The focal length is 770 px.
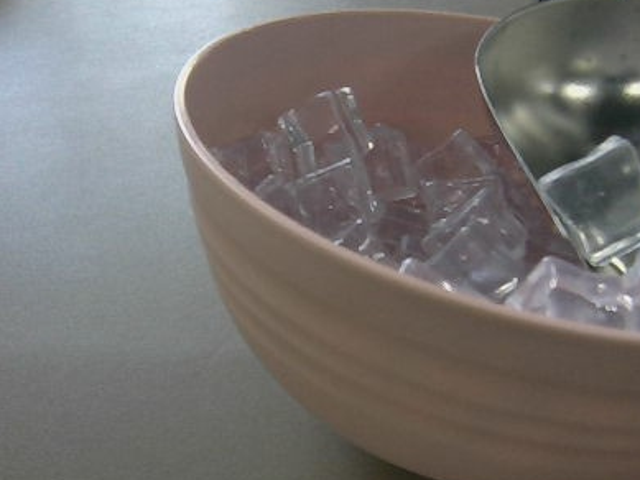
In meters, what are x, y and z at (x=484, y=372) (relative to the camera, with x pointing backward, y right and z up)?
(-0.149, 0.032, -0.026)

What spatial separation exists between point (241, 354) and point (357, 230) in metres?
0.077

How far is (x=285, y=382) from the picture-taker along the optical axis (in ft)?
0.637

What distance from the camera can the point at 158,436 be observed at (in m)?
0.262

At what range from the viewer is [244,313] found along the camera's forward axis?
19.1 cm

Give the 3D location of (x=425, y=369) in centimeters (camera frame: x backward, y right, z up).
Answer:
(-15.4, 2.1, -2.6)

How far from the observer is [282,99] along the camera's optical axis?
0.271 meters

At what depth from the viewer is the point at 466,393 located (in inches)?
6.07

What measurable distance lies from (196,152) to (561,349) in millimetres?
93

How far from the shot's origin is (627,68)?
261 millimetres

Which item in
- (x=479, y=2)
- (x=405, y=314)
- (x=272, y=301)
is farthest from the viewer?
(x=479, y=2)

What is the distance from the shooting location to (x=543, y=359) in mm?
142

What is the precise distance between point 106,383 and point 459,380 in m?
0.170

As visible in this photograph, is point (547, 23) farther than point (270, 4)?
No

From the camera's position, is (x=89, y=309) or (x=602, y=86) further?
(x=89, y=309)

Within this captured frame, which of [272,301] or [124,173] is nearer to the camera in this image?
[272,301]

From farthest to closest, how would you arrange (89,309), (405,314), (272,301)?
(89,309), (272,301), (405,314)

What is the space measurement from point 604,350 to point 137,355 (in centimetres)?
19.7

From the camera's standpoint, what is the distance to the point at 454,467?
17.6cm

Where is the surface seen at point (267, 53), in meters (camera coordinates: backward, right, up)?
(-0.262, -0.018, 0.063)

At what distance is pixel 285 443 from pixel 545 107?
5.53 inches

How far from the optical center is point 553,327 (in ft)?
0.452

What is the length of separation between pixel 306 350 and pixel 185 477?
101 millimetres
